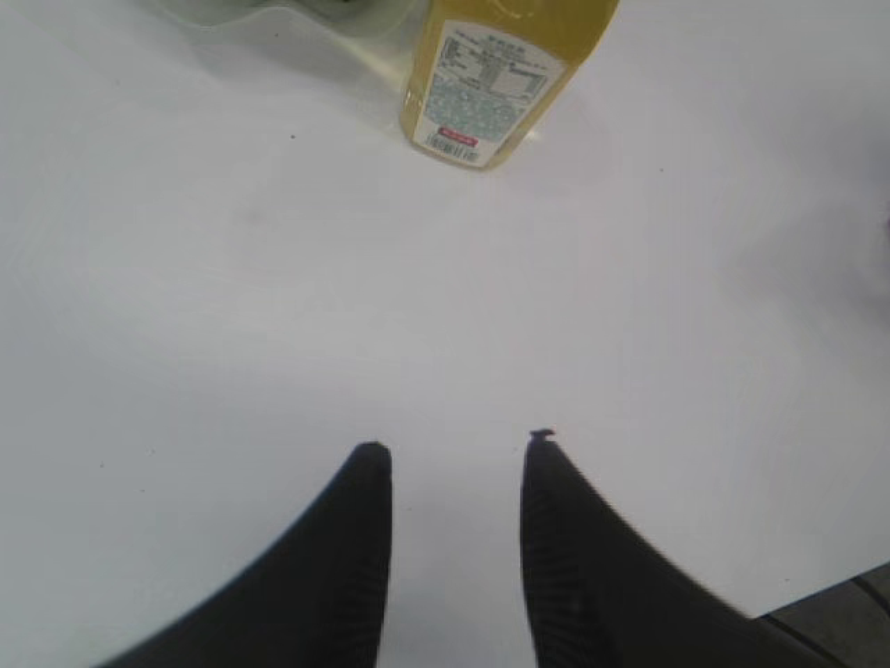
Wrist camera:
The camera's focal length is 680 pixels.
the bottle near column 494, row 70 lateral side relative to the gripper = right
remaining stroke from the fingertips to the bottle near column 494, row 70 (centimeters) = 15.3
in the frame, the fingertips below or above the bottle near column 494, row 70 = below
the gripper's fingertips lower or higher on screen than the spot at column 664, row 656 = higher
